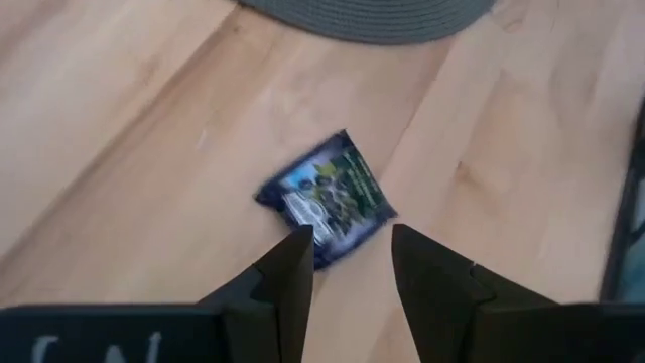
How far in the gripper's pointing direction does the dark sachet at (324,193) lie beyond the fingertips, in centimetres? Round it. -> ~8 cm
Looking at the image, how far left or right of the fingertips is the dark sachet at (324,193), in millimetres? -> 11 mm left
